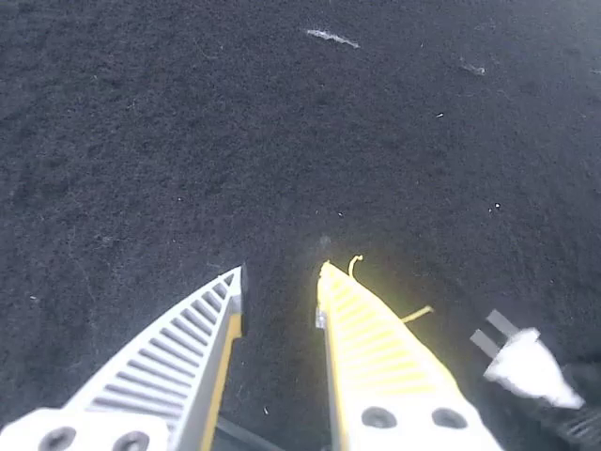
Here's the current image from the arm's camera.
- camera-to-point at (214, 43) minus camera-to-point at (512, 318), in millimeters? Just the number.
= 33
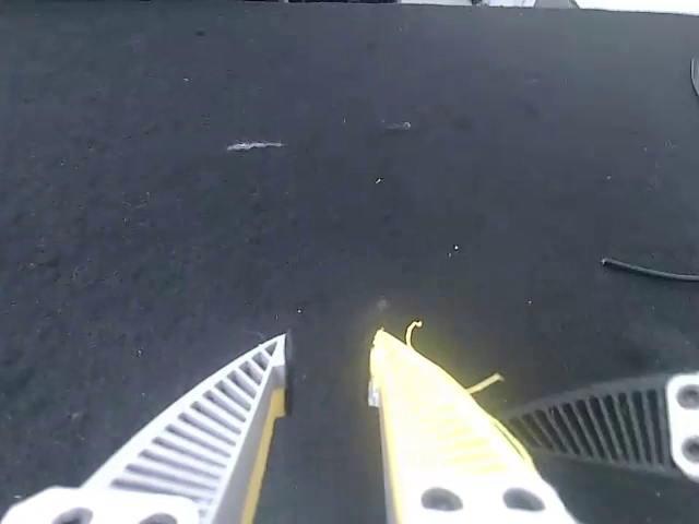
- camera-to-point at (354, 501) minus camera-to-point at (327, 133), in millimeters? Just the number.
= -117
